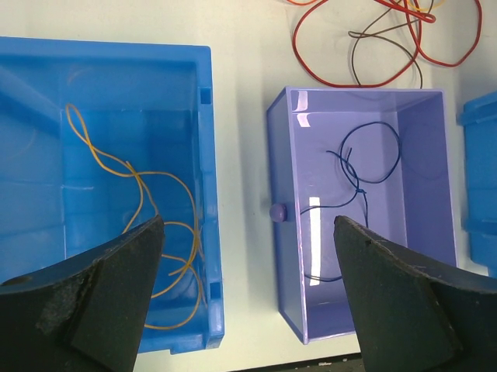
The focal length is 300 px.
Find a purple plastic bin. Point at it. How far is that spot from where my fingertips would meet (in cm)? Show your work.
Where the fingertips would meet: at (247, 224), depth: about 14.9 cm
Purple plastic bin: at (309, 120), depth: about 34.2 cm
Ahead = object depth - fingertip depth = 34.2 - 14.9 = 19.3 cm
Right of the fingertips: about 6.8 cm
Down from the fingertips: about -9.4 cm
Straight-line distance = sqrt(ahead^2 + right^2 + down^2) = sqrt(19.3^2 + 6.8^2 + (-9.4)^2) = 22.5 cm
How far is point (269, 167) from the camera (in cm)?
33.5
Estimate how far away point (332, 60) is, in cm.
35.6
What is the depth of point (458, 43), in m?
0.395
